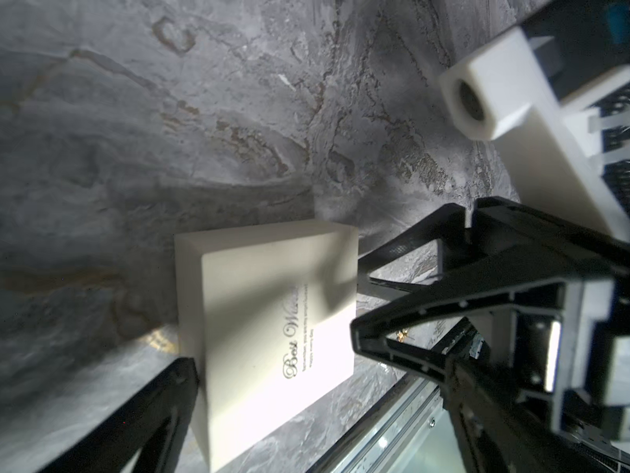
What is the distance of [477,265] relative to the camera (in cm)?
10.7

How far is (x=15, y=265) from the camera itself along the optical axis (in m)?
0.085

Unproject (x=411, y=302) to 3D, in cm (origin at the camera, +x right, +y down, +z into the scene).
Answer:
(3.9, 2.5, 10.7)

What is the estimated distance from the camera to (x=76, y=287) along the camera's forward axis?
0.313ft

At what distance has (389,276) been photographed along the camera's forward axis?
0.228 meters

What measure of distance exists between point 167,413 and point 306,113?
0.136 metres

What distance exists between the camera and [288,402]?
0.398ft

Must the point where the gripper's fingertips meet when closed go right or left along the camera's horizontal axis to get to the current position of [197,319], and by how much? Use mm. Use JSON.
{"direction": "left", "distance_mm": 45}

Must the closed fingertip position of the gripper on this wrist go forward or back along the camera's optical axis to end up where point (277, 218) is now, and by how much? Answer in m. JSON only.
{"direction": "forward", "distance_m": 0.047}

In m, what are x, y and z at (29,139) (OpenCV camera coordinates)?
(-0.087, -0.028, 0.082)

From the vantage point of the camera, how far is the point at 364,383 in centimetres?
22.9

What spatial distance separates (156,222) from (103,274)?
0.96 inches

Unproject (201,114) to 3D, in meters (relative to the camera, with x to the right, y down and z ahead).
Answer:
(-0.048, -0.049, 0.111)

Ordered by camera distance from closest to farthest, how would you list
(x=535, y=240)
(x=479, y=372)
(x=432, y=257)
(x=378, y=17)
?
(x=479, y=372), (x=535, y=240), (x=378, y=17), (x=432, y=257)

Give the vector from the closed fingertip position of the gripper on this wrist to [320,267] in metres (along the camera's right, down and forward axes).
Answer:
(0.000, -0.033, 0.025)

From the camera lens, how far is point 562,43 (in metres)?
0.092

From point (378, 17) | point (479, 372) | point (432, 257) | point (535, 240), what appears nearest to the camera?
point (479, 372)

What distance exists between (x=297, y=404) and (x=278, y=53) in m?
0.157

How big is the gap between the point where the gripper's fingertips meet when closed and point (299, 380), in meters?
0.031

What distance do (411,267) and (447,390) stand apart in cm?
16.0

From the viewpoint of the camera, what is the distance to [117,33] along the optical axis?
9.0 centimetres

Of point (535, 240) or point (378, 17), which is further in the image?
point (378, 17)

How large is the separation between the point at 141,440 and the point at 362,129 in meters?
0.175

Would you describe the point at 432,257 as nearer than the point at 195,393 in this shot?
No

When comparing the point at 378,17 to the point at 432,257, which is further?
the point at 432,257

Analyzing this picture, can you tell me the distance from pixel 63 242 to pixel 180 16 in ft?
0.289

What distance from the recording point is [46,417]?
96 millimetres
